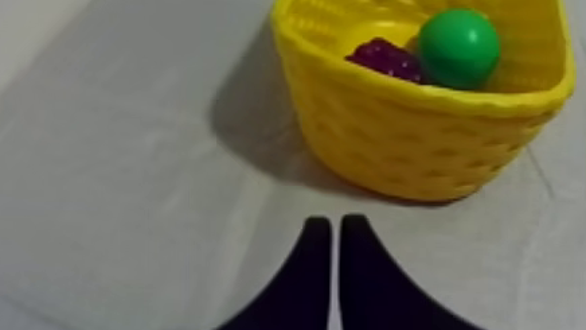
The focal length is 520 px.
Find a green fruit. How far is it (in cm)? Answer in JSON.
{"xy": [457, 37], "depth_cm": 41.2}
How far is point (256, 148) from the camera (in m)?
0.381
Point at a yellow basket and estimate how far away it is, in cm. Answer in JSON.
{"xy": [415, 140], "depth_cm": 30.1}
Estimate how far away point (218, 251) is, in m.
0.317
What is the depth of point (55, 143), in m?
0.380
